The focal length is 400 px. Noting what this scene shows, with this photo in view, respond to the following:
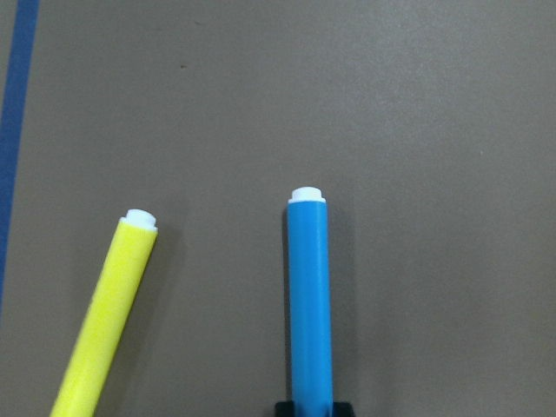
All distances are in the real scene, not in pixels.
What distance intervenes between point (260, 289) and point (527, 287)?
0.110 m

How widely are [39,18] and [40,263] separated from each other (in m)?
0.111

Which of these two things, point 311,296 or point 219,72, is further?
point 219,72

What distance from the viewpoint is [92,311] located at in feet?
0.505

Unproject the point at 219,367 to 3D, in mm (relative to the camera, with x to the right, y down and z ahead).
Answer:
(-24, 65, 163)

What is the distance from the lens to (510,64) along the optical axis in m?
0.175

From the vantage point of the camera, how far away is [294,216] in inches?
6.13

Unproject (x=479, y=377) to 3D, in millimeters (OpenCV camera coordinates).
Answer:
(81, 69, 161)

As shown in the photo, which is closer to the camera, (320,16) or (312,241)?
(312,241)

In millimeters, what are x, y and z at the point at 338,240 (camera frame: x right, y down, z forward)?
(25, 14, 168)

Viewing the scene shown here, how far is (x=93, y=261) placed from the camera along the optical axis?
0.169m

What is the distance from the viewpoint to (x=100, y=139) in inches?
6.91

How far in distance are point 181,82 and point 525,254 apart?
6.46 inches

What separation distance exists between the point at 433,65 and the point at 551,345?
127 millimetres

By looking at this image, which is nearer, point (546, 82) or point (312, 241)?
point (312, 241)

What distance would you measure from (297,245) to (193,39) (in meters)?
0.104

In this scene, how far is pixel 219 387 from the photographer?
16.2cm

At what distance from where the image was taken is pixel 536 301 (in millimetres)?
164

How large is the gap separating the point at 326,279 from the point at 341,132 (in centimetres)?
6.4

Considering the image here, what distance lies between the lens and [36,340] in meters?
0.166

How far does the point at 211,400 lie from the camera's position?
0.162m
